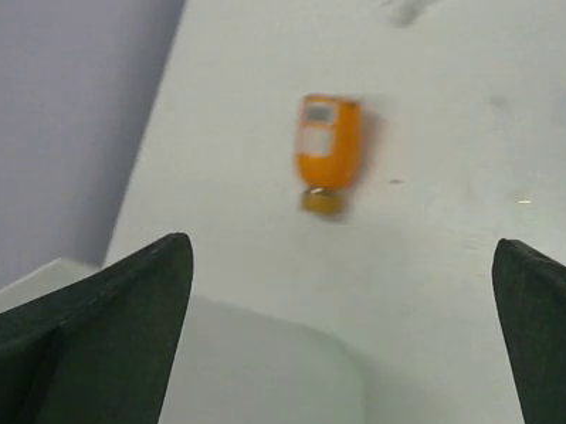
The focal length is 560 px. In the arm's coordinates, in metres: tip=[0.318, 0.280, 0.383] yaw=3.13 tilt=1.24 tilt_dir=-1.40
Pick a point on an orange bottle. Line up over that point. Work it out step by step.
Orange bottle: at (329, 138)
Spot straight below the gripper: (562, 328)
Offset right in the picture: about -0.188 m
Offset up in the picture: about 0.185 m
Picture right, in the arm's axes = (cos(yaw), sin(yaw)) = (cos(3.13), sin(3.13)) = (-1.000, 0.012)
Picture up, in the arm's axes = (-sin(yaw), cos(yaw)) = (-0.012, -1.000)
Move = offset right * picture right + offset up * picture up = -0.188 * (-1.000, 0.012) + 0.185 * (-0.012, -1.000) = (0.186, -0.187) m
Goal = tip + move = (0.318, 0.280) + (0.186, -0.187) = (0.504, 0.093) m
Length of the move = sqrt(0.186^2 + (-0.187)^2) = 0.264 m
Lined up before moving (within 0.02 m)? 0.264 >= 0.02, so no
